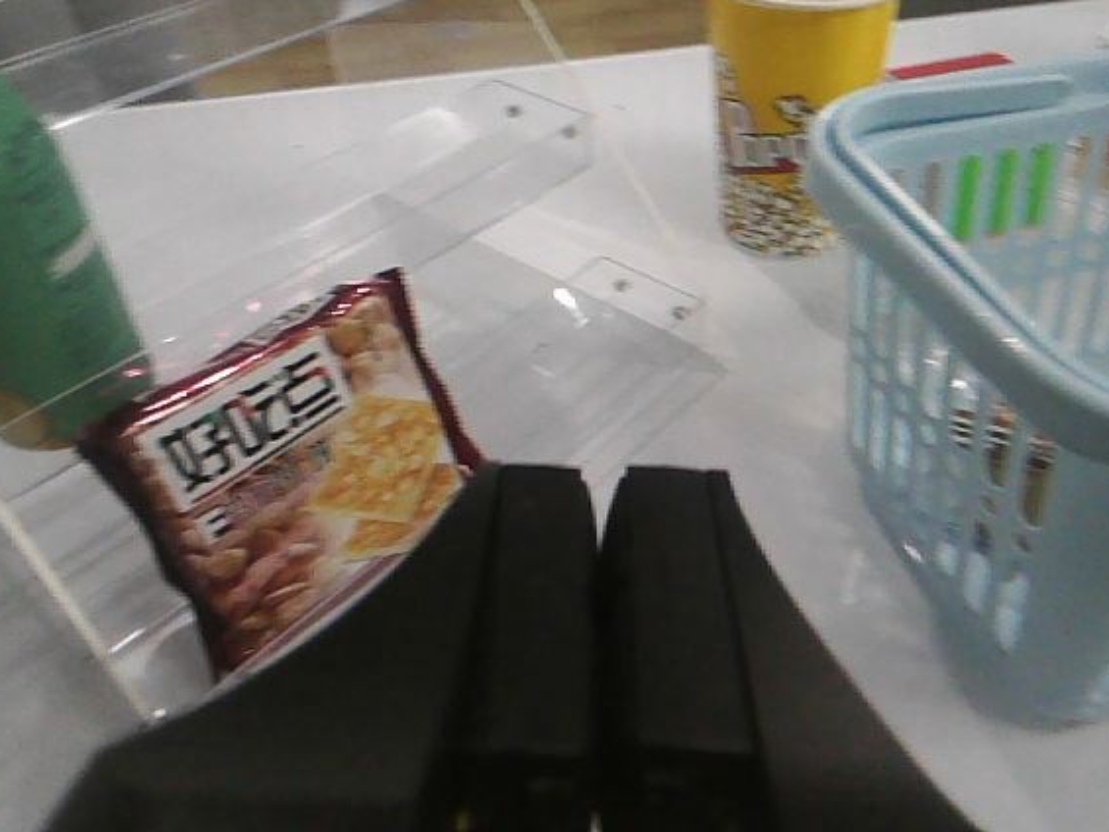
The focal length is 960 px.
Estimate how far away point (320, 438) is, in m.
0.394
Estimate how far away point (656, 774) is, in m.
0.070
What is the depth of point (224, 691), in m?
0.071
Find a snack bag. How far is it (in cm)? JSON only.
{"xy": [285, 469], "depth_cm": 38.5}
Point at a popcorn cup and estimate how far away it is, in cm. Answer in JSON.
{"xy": [801, 6], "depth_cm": 52.2}
